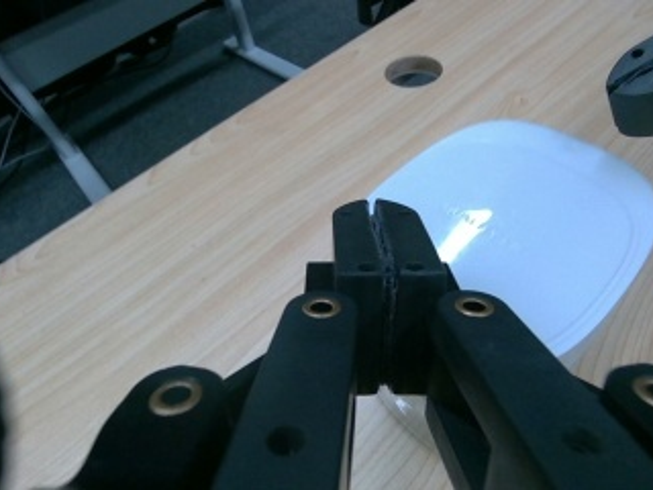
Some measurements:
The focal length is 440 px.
Q1. How distant is the lid at (521, 205) from the point at (441, 268)?
A: 6.3 cm
B: 3.9 cm
A1. A

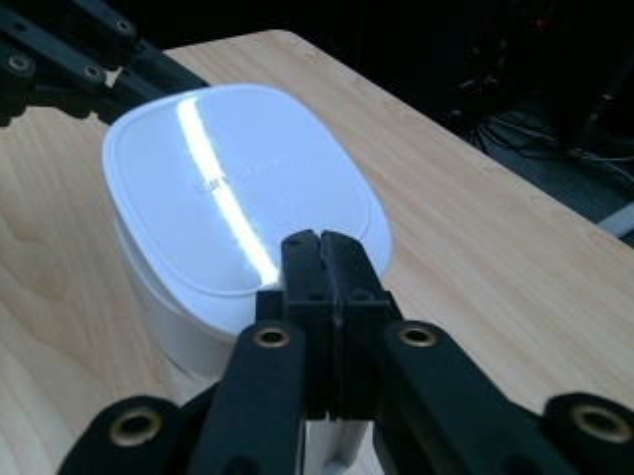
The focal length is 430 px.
Q2. How distant is the point at (561, 313) from the lid at (228, 187)?
A: 79.3 cm
B: 35.8 cm
C: 53.3 cm
D: 24.1 cm
A2. D

